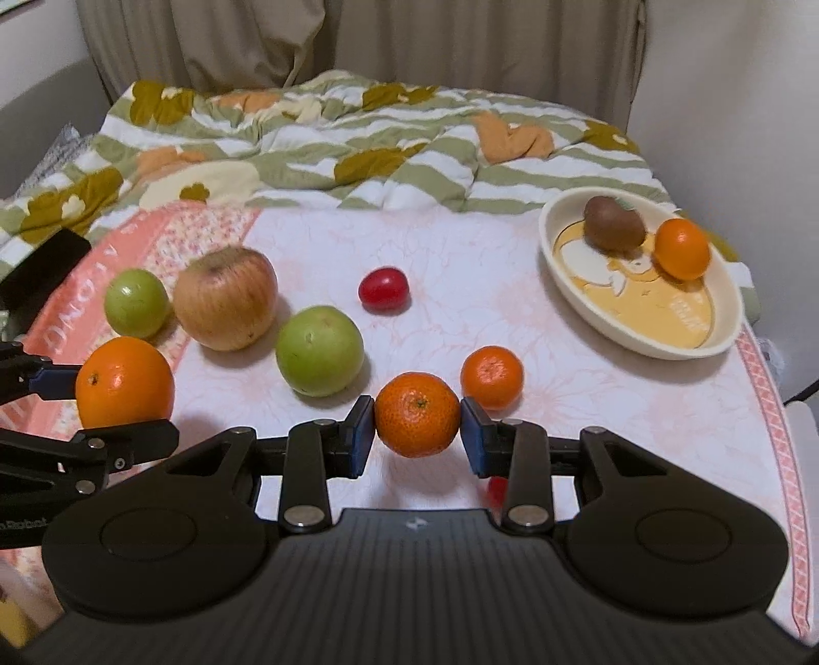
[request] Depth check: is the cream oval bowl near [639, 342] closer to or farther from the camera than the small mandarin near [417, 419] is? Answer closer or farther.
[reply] farther
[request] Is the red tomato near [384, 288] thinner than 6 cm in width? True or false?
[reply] true
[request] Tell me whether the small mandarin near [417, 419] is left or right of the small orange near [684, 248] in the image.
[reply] left
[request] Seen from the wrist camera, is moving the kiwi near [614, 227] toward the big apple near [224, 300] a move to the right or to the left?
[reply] left
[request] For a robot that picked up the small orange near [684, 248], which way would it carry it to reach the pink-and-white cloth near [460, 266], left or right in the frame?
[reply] left
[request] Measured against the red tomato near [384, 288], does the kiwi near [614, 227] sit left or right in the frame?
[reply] right
